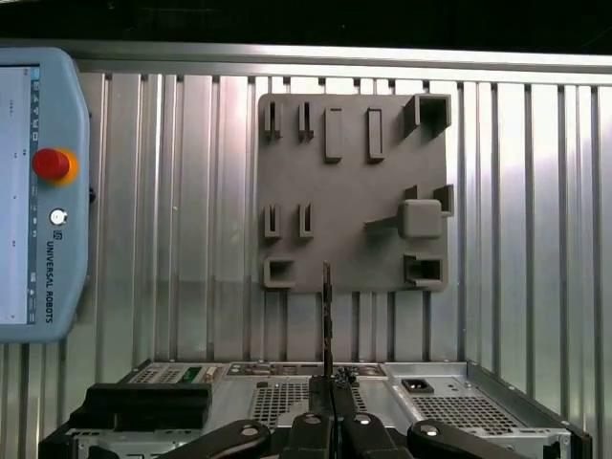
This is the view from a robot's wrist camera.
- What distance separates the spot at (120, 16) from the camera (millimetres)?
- approximately 1185 millimetres
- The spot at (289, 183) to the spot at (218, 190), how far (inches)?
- approximately 3.1 inches
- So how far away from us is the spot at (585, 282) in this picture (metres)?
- approximately 0.428 metres
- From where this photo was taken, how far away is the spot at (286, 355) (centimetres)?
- approximately 41.3 centimetres
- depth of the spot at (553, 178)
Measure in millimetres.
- approximately 431 millimetres
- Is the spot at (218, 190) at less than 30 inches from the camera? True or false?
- true
